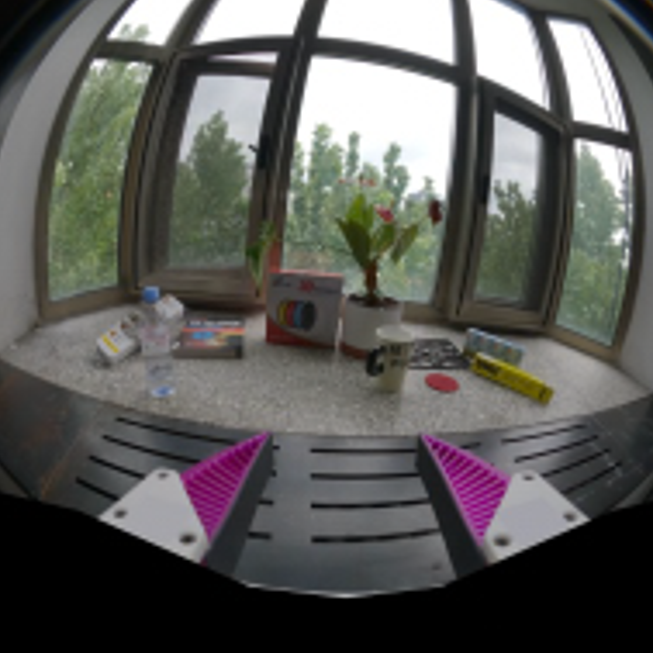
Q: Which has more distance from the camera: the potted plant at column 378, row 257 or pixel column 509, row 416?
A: The potted plant at column 378, row 257.
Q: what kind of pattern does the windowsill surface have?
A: speckled, stone-like grey
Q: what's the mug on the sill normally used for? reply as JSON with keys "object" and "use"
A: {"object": "mug", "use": "holding drinks"}
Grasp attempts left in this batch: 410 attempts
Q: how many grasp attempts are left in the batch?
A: 410 attempts
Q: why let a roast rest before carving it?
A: Resting lets the juices settle back into the meat so less runs out when it's cut.
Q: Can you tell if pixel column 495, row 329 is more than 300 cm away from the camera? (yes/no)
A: No.
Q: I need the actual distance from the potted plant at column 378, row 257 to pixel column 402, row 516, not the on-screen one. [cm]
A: 65.4 cm.
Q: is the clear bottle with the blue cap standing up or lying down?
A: The clear bottle is standing upright.
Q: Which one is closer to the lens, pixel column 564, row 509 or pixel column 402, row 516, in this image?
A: Pixel column 564, row 509.
